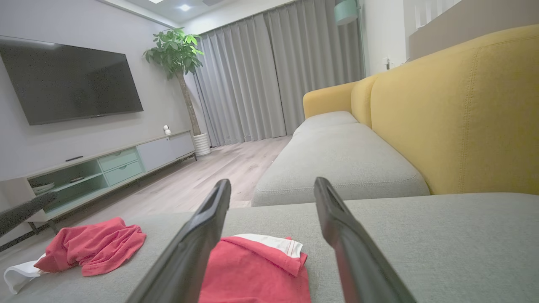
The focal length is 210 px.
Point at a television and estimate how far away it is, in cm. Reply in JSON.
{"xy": [71, 80], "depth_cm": 194.7}
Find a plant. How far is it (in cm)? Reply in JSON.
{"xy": [174, 46], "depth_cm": 303.9}
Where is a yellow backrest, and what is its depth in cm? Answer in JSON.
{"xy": [463, 118], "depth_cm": 46.5}
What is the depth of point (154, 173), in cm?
299.2
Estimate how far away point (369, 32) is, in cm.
255.1
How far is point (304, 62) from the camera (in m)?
3.48
